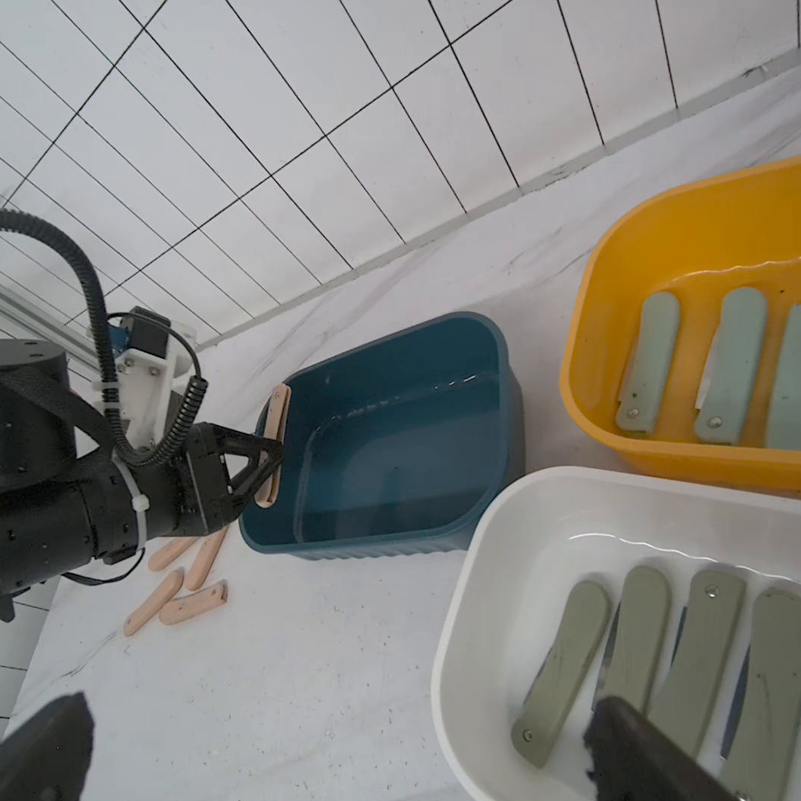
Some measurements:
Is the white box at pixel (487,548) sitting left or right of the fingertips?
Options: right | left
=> right
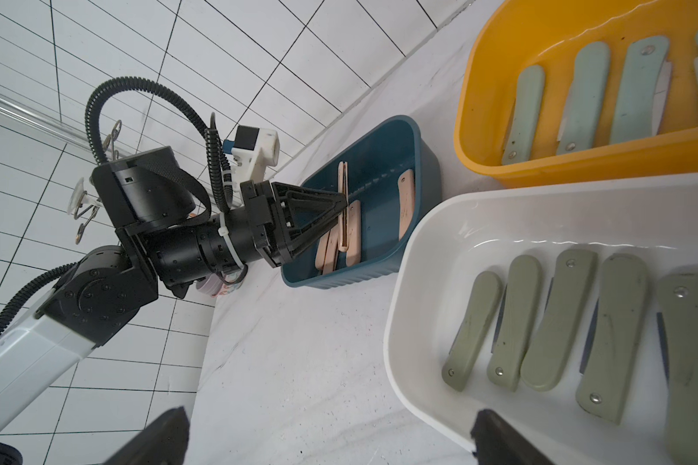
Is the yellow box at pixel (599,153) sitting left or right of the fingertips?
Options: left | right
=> right
